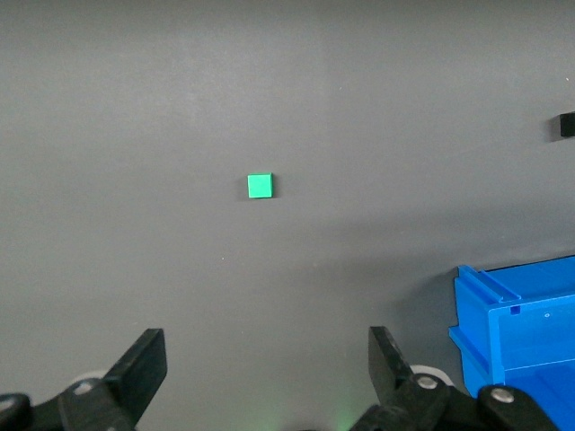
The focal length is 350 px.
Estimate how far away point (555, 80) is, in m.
0.530
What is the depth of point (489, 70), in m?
0.529
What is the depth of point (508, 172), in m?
0.563
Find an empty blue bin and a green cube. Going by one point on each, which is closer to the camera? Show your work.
Empty blue bin: pixel (517, 323), depth ≈ 61.9 cm
Green cube: pixel (260, 185), depth ≈ 54.5 cm
Comparison: 54.5 < 61.9
Closer to the camera: green cube
